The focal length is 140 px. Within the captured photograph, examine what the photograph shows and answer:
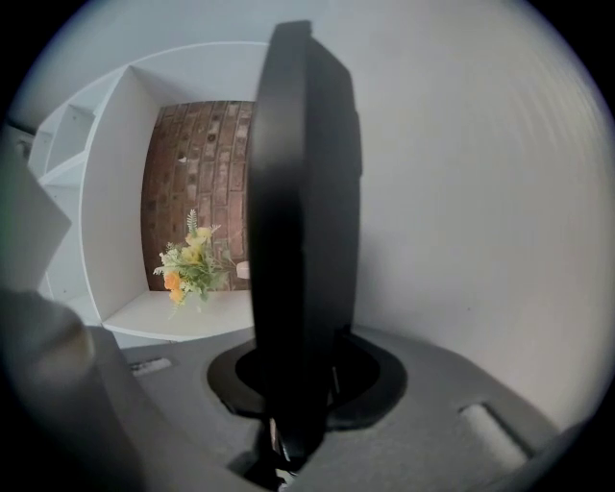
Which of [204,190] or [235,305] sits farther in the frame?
[204,190]

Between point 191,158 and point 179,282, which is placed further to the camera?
point 191,158

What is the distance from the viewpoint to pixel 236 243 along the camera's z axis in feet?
1.736

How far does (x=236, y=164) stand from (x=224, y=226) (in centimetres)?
24.7

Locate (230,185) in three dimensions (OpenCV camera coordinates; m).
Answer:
(-0.307, -0.237, 0.494)

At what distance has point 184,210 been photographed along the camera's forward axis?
0.445 meters

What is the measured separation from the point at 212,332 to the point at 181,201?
495 mm

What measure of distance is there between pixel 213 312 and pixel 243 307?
81 millimetres

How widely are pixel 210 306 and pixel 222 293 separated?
86mm

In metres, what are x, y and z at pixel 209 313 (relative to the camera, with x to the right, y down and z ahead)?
(-0.257, 0.171, 0.311)

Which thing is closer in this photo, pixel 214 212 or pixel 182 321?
pixel 182 321

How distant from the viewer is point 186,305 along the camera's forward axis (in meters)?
0.326

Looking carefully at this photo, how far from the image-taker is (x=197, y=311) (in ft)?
1.010

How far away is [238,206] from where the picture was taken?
51.5cm

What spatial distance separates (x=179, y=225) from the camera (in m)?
0.443

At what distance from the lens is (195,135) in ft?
1.343

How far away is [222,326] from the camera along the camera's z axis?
0.273 m
